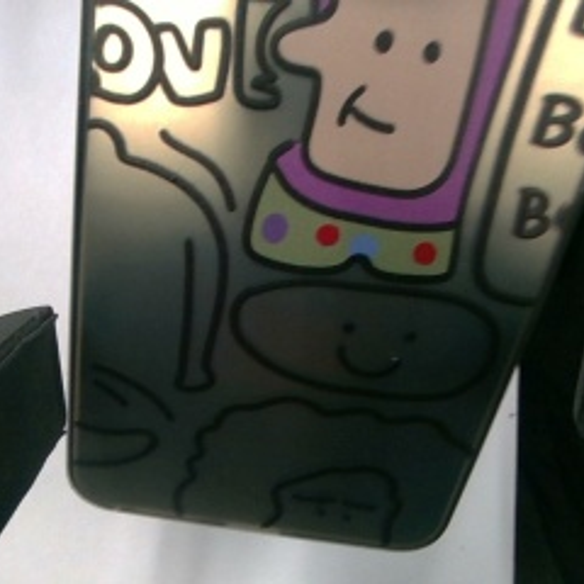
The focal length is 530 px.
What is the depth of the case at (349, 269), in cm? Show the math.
Real span ≈ 7.9 cm
Opposite edges: (73, 262), (550, 275)
Apparent span = √((550 − 73)² + (275 − 262)²) = 477 px
Distance = focal length × real span ÷ apparent span = 530 × 7.9 ÷ 477 = 8.8 cm
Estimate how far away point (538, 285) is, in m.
0.086
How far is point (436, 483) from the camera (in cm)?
10.5
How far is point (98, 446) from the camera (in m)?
0.105
